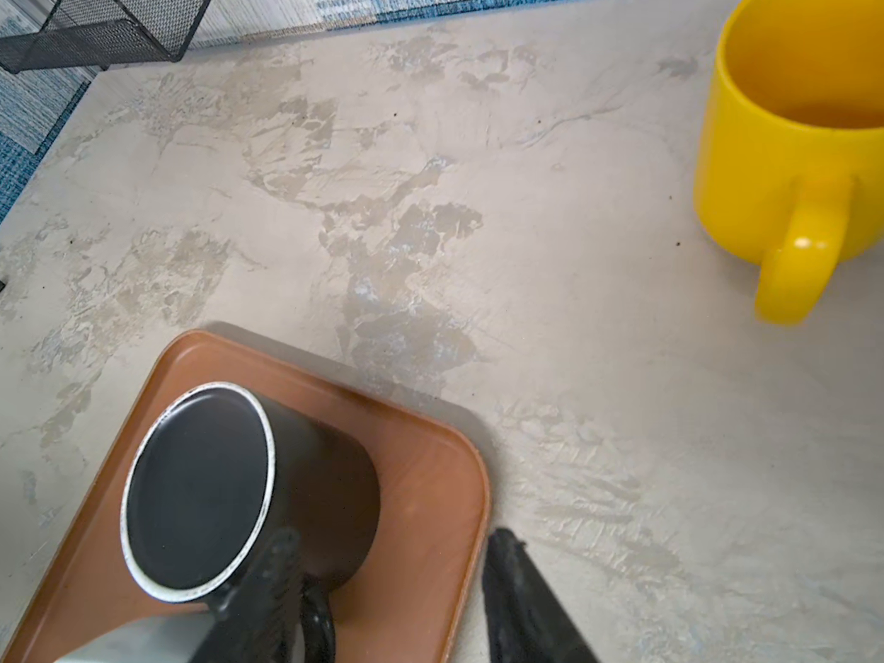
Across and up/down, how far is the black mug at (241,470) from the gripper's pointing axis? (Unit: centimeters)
The in-plane displacement from the gripper axis to the black mug at (241,470) amounts to 5.8 cm to the left and 5.9 cm down.
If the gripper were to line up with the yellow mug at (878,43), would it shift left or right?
To reach the yellow mug at (878,43), the hand has to go right.
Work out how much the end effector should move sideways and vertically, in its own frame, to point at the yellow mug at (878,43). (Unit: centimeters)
To line the gripper up with the yellow mug at (878,43) in its own frame, it should move 20.0 cm to the right and 8.4 cm up.
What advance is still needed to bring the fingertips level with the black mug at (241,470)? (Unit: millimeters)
Depth-wise, along the approach, the black mug at (241,470) lies in front of the fingers by 79 mm.
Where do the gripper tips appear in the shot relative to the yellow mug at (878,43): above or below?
In the shot, the gripper tips are below the yellow mug at (878,43).
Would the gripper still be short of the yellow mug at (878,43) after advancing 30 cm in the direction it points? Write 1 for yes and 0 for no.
0
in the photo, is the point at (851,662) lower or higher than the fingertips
In the photo, the point at (851,662) appears lower than the fingertips.
